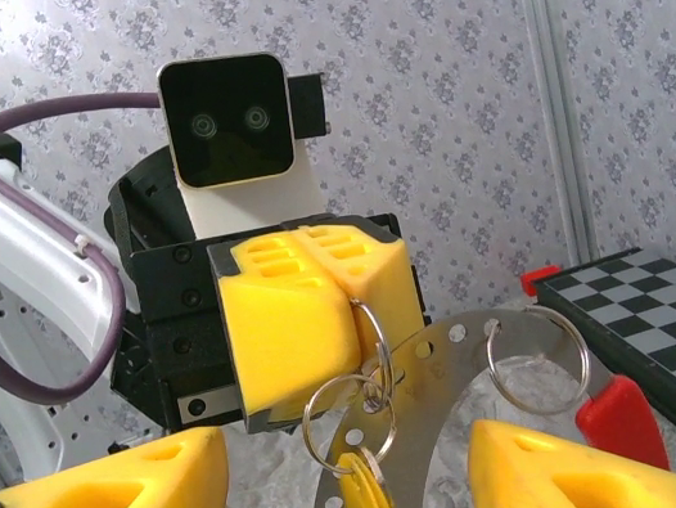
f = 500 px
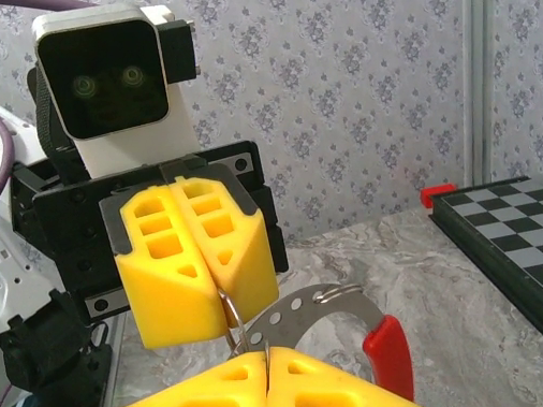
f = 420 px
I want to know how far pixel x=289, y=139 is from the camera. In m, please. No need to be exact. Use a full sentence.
Judging by eye, pixel x=289, y=139 is 0.78 m from the camera.
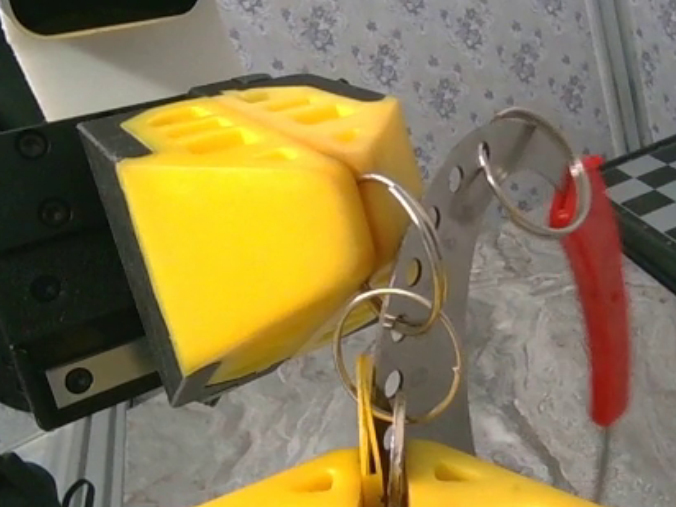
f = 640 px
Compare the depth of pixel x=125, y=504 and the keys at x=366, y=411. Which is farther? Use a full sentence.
Comparing pixel x=125, y=504 with the keys at x=366, y=411, the object at greater depth is pixel x=125, y=504.
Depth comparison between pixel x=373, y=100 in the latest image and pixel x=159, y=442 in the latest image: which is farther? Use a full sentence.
Of the two, pixel x=373, y=100 in the latest image and pixel x=159, y=442 in the latest image, the farther is pixel x=159, y=442 in the latest image.
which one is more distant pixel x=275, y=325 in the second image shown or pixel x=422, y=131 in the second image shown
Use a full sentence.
Given pixel x=275, y=325 in the second image shown and pixel x=422, y=131 in the second image shown, the farther one from the lens is pixel x=422, y=131 in the second image shown.
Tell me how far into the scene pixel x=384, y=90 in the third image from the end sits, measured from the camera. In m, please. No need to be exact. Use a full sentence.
The range from the camera to pixel x=384, y=90 in the third image from the end is 0.77 m.
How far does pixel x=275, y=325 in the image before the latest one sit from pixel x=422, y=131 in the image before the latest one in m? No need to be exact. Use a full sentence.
Pixel x=275, y=325 in the image before the latest one lies at a distance from pixel x=422, y=131 in the image before the latest one of about 0.79 m.
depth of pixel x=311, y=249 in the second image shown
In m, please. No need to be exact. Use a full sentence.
From where the picture was taken, pixel x=311, y=249 in the second image shown is about 0.74 m away.
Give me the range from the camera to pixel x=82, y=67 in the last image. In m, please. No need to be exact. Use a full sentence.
Judging by eye, pixel x=82, y=67 in the last image is 0.15 m from the camera.
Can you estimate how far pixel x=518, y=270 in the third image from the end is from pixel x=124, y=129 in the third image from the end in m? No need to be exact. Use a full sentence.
Measured in 3D, the distance from pixel x=124, y=129 in the third image from the end to pixel x=518, y=270 in the third image from the end is 0.68 m.
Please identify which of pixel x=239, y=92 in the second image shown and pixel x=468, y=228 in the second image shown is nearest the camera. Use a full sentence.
Out of pixel x=239, y=92 in the second image shown and pixel x=468, y=228 in the second image shown, closest to the camera is pixel x=468, y=228 in the second image shown.
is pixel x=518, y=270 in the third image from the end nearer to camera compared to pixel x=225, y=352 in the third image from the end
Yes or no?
No.
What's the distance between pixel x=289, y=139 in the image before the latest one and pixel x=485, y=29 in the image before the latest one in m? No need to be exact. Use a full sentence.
Taking depth into account, pixel x=289, y=139 in the image before the latest one and pixel x=485, y=29 in the image before the latest one are 0.40 m apart.
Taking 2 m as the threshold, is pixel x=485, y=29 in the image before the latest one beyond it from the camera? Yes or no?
No.
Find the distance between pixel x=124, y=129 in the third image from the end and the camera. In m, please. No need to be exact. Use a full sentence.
Pixel x=124, y=129 in the third image from the end sits 0.70 m from the camera.
